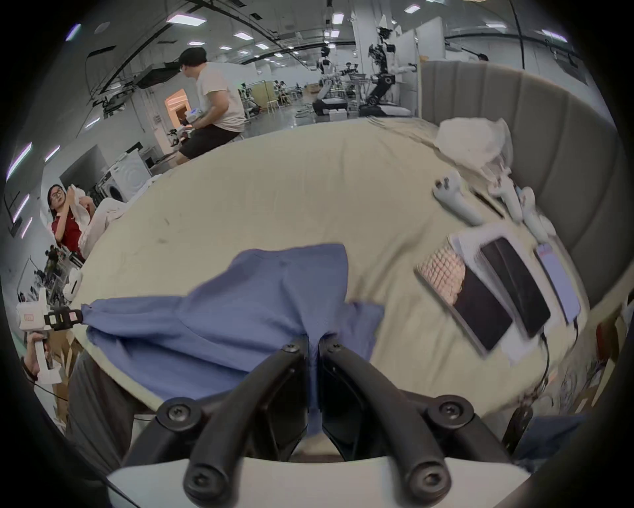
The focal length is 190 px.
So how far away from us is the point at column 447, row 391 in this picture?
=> 12.5 cm.
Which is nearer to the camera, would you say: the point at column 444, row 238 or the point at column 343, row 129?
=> The point at column 444, row 238.
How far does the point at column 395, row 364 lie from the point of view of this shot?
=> 15.9 cm.
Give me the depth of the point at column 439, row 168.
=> 37.7 cm.
